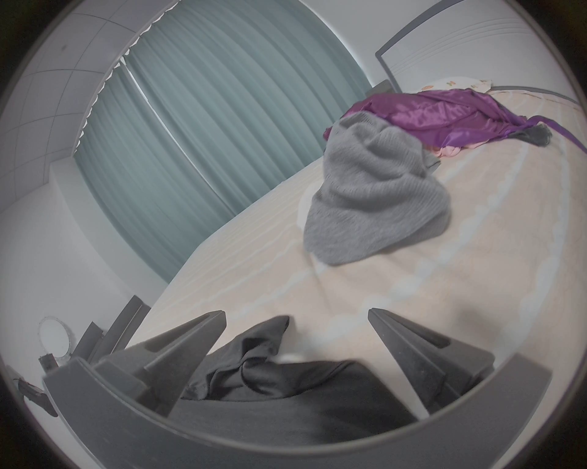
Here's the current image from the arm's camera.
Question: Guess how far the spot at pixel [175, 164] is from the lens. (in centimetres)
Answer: ~121 cm.

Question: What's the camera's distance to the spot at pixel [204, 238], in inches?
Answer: ~63 in.

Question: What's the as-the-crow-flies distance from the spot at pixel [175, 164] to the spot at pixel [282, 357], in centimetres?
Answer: ~174 cm.

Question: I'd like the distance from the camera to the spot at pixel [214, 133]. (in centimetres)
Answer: ~112 cm.

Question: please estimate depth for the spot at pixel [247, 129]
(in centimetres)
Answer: ~112 cm.

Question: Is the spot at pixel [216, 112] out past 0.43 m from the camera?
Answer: Yes.

